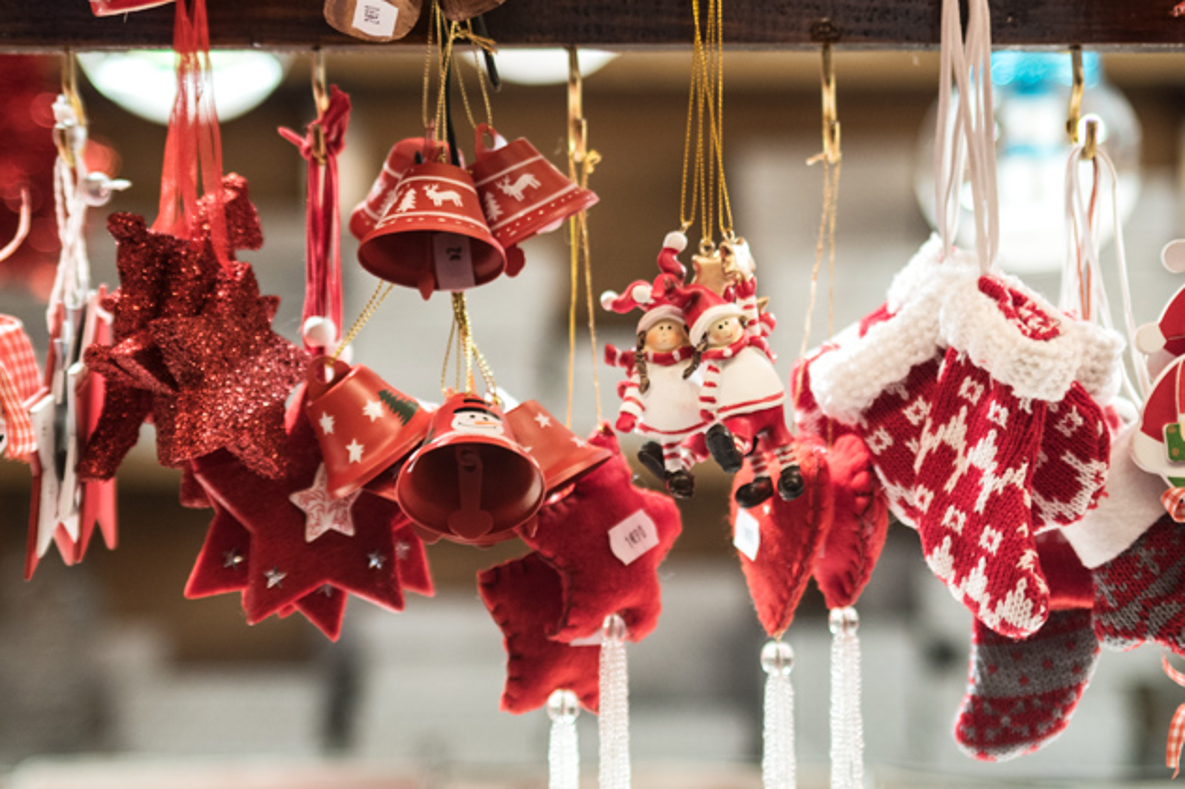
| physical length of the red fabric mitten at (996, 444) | 10 cm. |
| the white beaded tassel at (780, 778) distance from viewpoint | 66 cm. |
